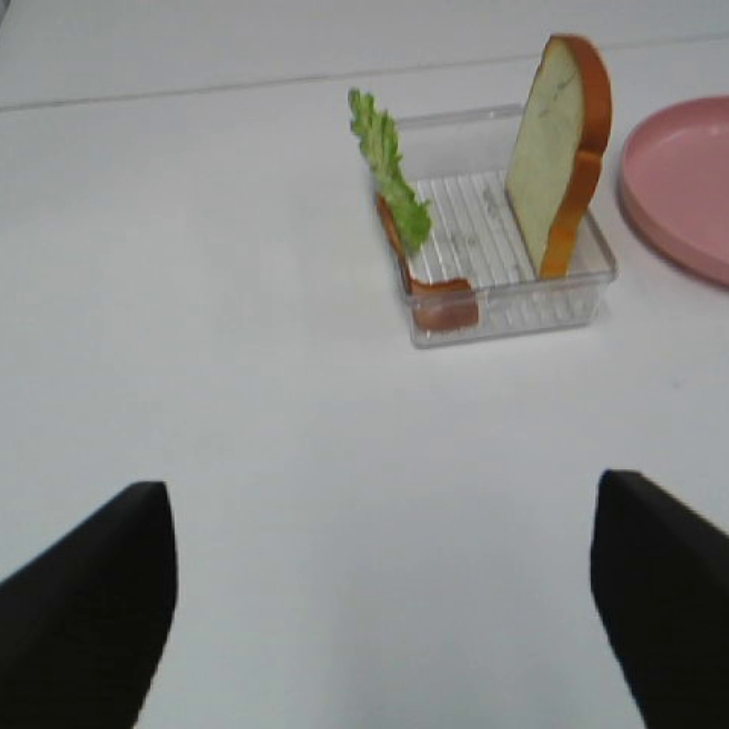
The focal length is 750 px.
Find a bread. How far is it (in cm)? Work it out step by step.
Pixel: (565, 128)
Endpoints: (531, 259), (588, 41)
Span in pixels = √((588 − 531)² + (259 − 41)²) = 225 px
Real span ≈ 14.4 cm
Depth = focal length × real span ÷ span in pixels = 750 × 14.4 ÷ 225 = 48.0 cm
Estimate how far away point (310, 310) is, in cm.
50.9
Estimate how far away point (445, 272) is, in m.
0.531
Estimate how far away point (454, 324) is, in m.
0.474
